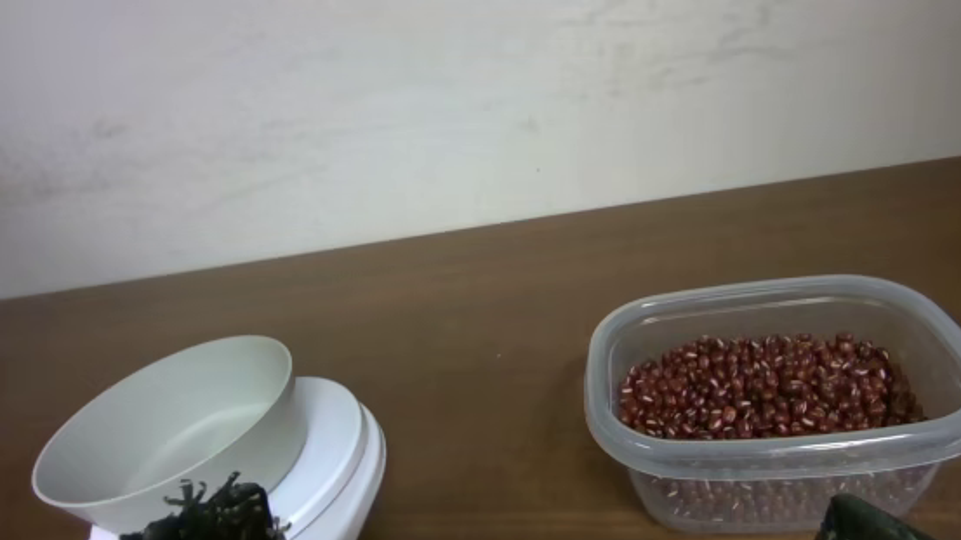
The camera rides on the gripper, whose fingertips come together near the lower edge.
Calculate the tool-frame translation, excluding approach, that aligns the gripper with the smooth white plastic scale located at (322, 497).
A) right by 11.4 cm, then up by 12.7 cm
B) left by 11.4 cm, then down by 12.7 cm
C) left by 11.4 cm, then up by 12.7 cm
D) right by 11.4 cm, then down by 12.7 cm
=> B)
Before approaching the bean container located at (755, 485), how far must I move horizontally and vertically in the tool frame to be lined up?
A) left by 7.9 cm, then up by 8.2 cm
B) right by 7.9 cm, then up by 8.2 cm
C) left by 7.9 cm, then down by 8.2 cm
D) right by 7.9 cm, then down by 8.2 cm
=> D)
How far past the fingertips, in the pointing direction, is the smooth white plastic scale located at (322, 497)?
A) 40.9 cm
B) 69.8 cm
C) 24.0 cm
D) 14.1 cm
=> D)
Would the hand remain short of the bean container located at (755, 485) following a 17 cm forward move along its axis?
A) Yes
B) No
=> B)
